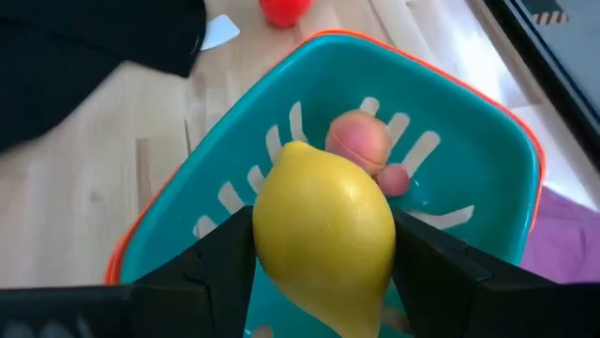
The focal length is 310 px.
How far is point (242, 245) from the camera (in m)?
0.079
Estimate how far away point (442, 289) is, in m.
0.071
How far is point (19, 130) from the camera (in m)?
0.257
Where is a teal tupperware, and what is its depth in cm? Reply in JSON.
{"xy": [487, 188], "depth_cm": 19.4}
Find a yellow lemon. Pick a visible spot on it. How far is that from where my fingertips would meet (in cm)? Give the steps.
Where the fingertips would meet: pixel (327, 219), depth ≈ 10.9 cm
Yellow lemon: pixel (322, 246), depth ≈ 8.2 cm
Ahead = object depth - fingertip depth = 8.2 - 10.9 = -2.7 cm
Right of the fingertips ≈ -0.4 cm
Down from the fingertips ≈ 0.3 cm
Distance = √(ahead² + right² + down²) = √((-2.7)² + (-0.4)² + 0.3²) = 2.7 cm
